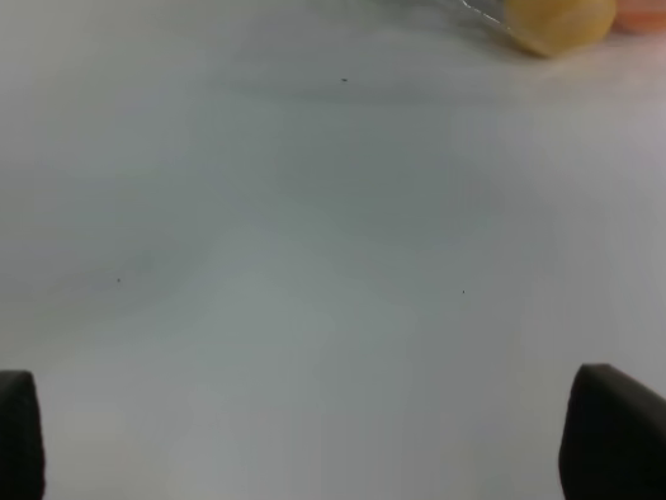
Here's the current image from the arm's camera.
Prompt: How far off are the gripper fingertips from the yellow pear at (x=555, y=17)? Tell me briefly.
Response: The distance from the fingertips to the yellow pear at (x=555, y=17) is 39.4cm.

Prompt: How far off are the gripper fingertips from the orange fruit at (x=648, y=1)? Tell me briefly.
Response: The distance from the fingertips to the orange fruit at (x=648, y=1) is 42.0cm.

